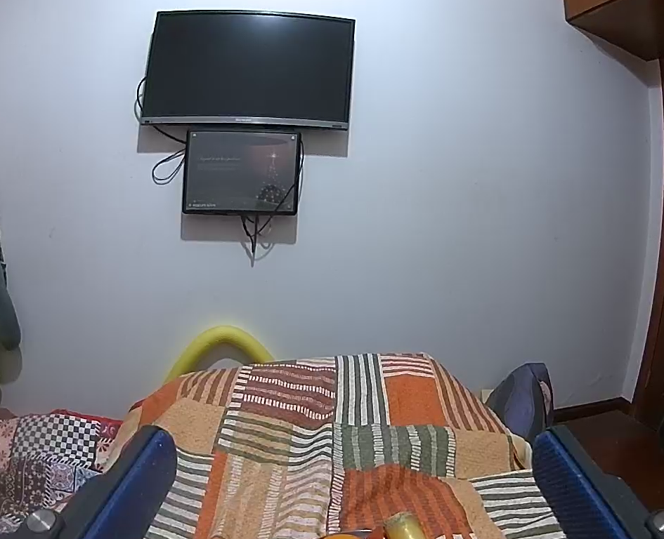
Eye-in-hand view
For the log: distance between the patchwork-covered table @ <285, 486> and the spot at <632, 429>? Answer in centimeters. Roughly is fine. About 212 centimeters, straight-line.
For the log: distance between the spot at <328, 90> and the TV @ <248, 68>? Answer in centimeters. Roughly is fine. About 29 centimeters, straight-line.
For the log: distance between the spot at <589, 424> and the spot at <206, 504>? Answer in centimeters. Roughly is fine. About 208 centimeters, straight-line.
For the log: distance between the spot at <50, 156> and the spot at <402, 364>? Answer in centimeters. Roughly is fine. About 141 centimeters, straight-line.
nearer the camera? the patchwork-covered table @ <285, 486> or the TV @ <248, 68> The nearer one is the patchwork-covered table.
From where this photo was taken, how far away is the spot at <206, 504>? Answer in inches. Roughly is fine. Somewhere near 20 inches.
